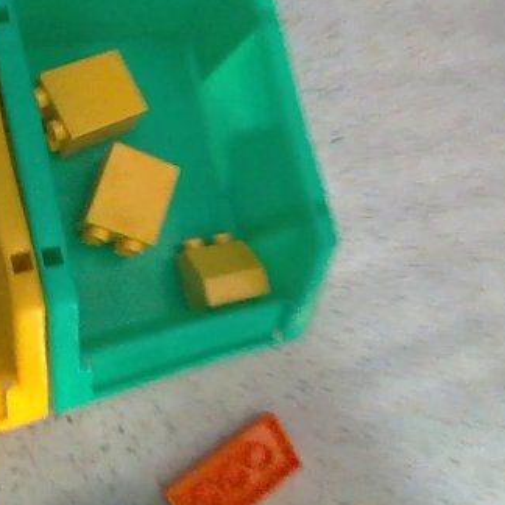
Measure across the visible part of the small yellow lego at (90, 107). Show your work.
Actual size ≈ 3.7 cm
Opposite edges: (75, 61), (102, 141)
Size in the image = √((102 - 75)² + (141 - 61)²) = 84 px
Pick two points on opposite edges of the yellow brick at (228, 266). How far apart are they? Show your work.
Actual size ≈ 3.7 cm
Opposite edges: (182, 277), (258, 260)
Size in the image = √((258 - 182)² + (277 - 260)²) = 78 px
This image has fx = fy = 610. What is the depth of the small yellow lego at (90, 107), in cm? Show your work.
Distance from the camera = focal length × actual size / size in the image = 610 × 3.7 / 84 = 26.9 cm
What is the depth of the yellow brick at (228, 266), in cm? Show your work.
Distance from the camera = focal length × actual size / size in the image = 610 × 3.7 / 78 = 28.9 cm
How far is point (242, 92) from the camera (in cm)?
28.8
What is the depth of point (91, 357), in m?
0.235
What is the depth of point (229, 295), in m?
0.280
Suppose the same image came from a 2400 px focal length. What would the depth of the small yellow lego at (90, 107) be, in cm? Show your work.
Distance from the camera = focal length × actual size / size in the image = 2400 × 3.7 / 84 = 105.7 cm
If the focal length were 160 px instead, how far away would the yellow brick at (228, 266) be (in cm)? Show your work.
Distance from the camera = focal length × actual size / size in the image = 160 × 3.7 / 78 = 7.6 cm
